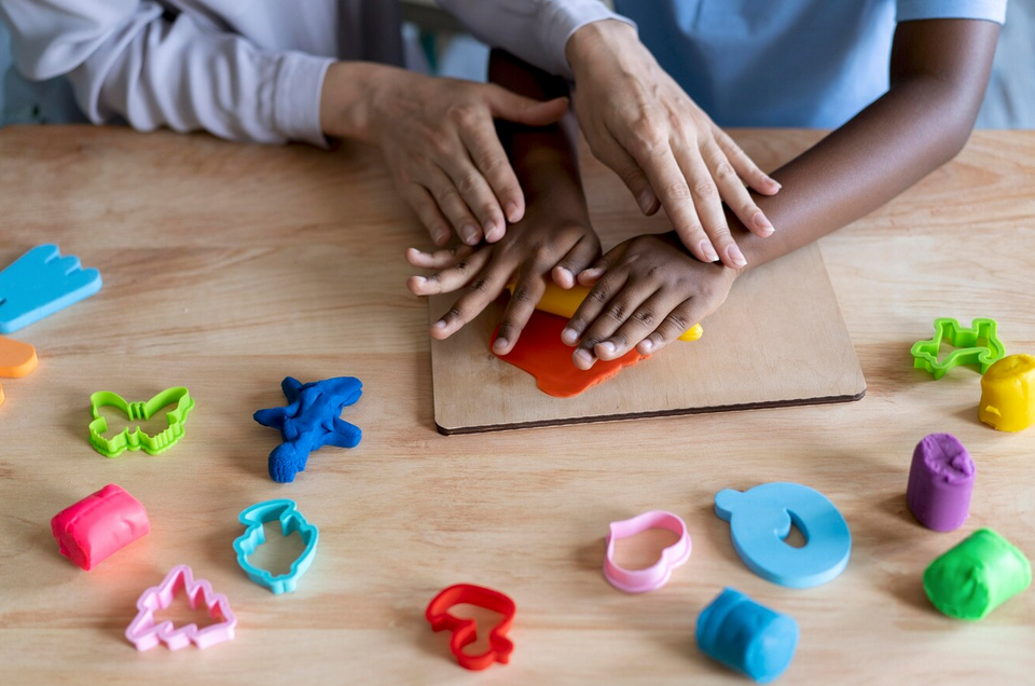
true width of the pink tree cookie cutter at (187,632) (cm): 5.1
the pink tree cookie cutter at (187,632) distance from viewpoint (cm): 73.9
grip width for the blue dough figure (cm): 5.4
